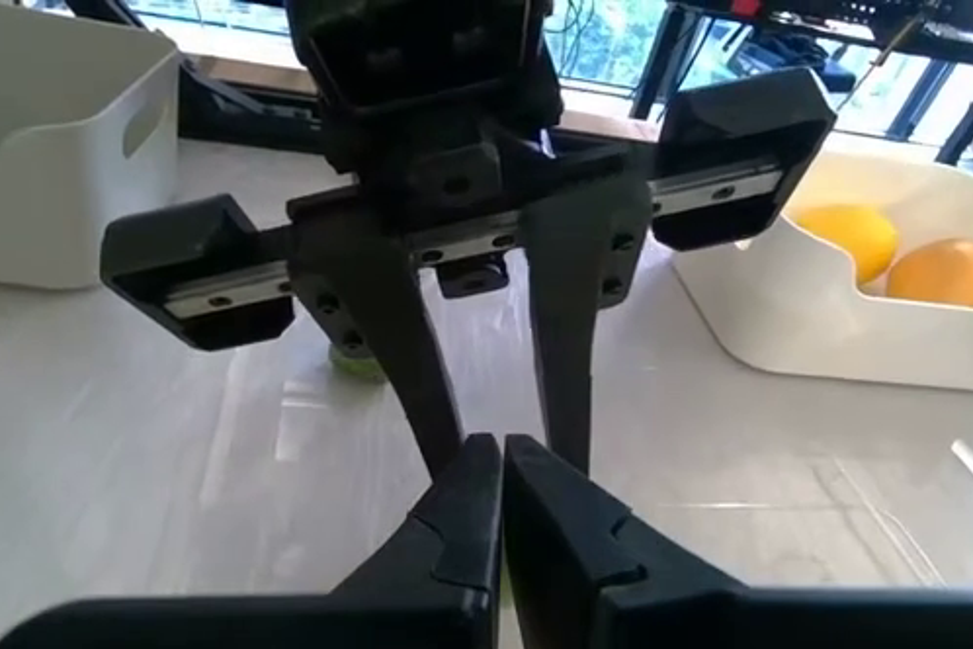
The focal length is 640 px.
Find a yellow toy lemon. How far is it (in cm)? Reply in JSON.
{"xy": [852, 225], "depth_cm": 39.4}
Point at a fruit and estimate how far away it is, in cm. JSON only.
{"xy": [948, 272], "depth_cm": 36.7}
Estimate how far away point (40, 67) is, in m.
0.34
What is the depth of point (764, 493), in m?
0.27
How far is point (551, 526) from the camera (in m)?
0.07
